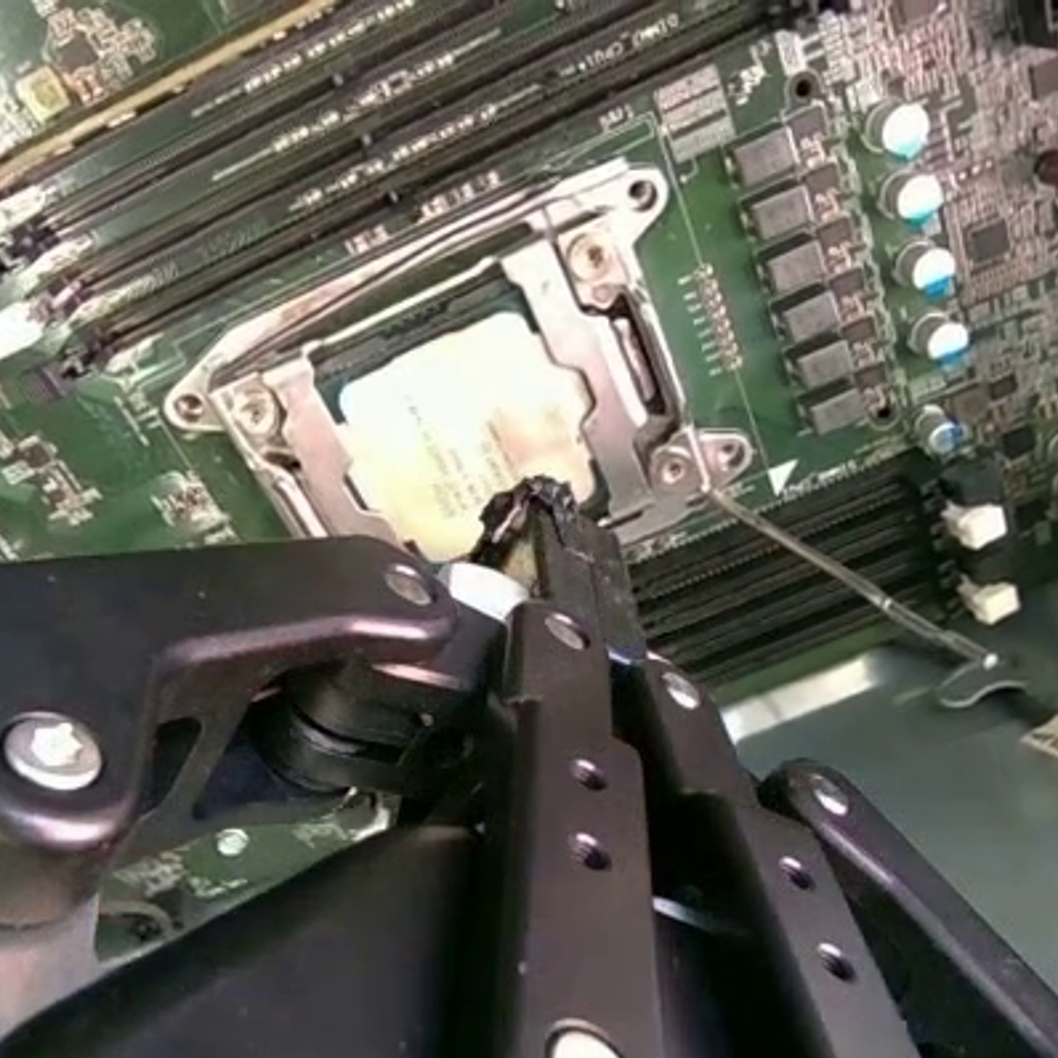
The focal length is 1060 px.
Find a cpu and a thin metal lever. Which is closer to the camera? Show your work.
Cpu: at (461, 426), depth ≈ 20.4 cm
Thin metal lever: at (825, 570), depth ≈ 23.2 cm
Comparison: 20.4 < 23.2
Closer: cpu
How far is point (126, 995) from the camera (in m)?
0.06
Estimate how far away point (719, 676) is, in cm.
24.9
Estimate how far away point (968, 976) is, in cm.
10.3
